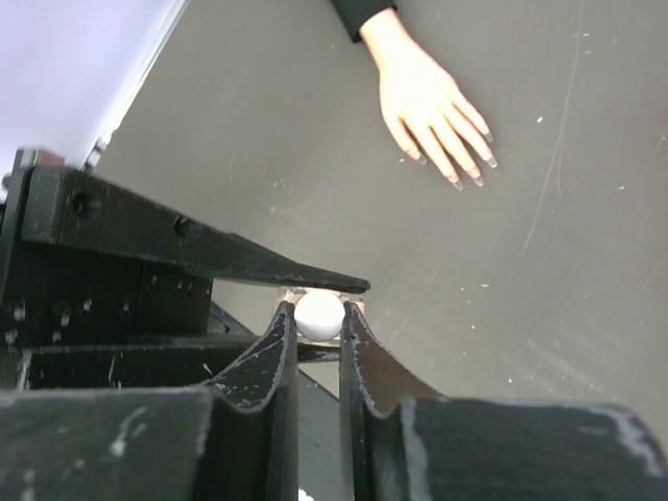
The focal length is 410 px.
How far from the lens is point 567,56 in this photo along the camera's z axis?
1.514ft

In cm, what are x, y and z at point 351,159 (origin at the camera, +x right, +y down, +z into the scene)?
(2.2, -12.0, 51.7)

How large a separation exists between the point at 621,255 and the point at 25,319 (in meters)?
0.51

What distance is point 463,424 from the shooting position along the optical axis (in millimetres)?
33

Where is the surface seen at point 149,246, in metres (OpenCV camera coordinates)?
(-0.059, -0.002, 0.129)

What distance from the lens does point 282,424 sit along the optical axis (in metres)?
0.07

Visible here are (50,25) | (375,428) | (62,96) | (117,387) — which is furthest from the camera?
(62,96)

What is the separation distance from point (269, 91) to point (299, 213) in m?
0.18

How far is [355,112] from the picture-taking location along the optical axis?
0.52 m

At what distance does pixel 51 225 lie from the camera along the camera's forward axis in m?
0.11

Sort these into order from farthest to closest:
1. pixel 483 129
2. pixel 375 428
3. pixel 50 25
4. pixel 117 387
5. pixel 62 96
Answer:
1. pixel 62 96
2. pixel 50 25
3. pixel 483 129
4. pixel 117 387
5. pixel 375 428

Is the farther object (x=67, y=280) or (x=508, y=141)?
(x=508, y=141)

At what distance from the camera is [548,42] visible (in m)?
0.47

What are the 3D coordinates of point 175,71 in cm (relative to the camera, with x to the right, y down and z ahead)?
(-23.3, -26.9, 59.7)

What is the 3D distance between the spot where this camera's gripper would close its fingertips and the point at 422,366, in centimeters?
35.9

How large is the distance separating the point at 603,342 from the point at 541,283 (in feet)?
0.28

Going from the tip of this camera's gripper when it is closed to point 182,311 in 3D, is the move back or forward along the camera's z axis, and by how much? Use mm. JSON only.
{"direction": "forward", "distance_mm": 28}

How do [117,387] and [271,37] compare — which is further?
[271,37]

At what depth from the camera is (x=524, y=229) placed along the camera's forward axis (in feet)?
1.50

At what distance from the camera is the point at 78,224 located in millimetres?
112

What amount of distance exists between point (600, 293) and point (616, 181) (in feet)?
0.41

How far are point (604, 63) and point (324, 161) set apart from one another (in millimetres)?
337

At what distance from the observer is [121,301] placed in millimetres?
143

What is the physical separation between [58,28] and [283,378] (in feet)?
2.27

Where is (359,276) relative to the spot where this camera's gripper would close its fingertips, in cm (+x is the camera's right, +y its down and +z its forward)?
(3.5, 0.7, 35.3)

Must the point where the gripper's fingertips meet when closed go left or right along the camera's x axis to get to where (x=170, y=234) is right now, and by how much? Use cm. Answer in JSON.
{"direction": "left", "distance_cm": 5.0}
